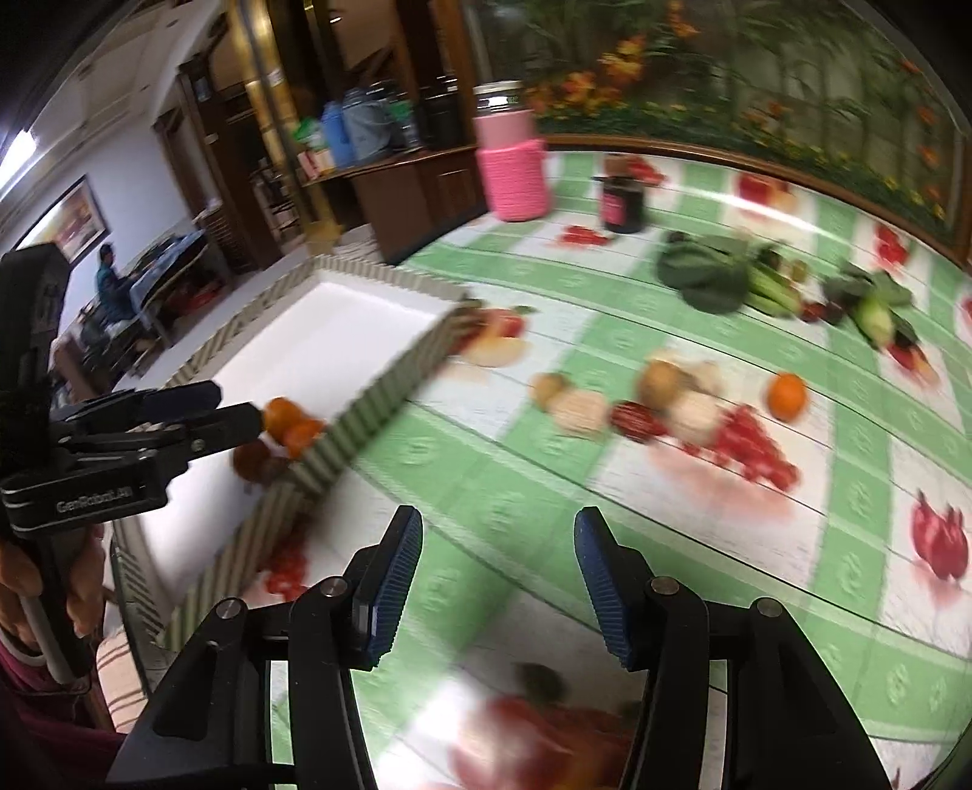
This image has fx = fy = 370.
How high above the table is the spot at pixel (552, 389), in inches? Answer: Its height is 0.7 inches.
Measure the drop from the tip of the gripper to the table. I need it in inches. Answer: The tips are 2.0 inches up.
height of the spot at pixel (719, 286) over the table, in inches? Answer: It's 0.7 inches up.
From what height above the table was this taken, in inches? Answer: The camera is at 6.7 inches.
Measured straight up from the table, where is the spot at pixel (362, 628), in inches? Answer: Its height is 3.8 inches.
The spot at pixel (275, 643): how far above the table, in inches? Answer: Its height is 4.0 inches.
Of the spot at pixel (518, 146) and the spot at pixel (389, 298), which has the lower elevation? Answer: The spot at pixel (389, 298) is lower.
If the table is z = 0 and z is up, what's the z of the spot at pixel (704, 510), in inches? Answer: Its height is 0.0 inches.
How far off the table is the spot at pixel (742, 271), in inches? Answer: It's 1.4 inches up.
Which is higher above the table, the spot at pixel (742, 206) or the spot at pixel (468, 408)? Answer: The spot at pixel (742, 206) is higher.
